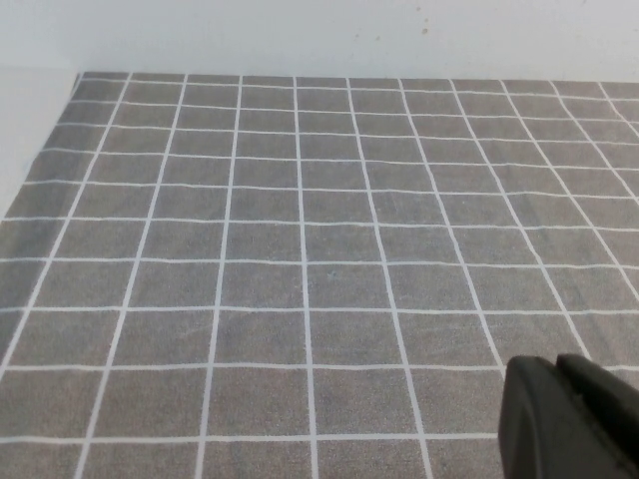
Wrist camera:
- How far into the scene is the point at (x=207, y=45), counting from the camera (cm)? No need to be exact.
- about 56 cm
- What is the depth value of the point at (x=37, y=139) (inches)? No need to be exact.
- about 18 in
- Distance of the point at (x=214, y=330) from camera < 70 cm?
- yes
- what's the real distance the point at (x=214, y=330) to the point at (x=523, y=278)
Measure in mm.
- about 192 mm
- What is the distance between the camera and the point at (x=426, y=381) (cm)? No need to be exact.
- about 30 cm
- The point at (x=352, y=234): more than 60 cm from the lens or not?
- no
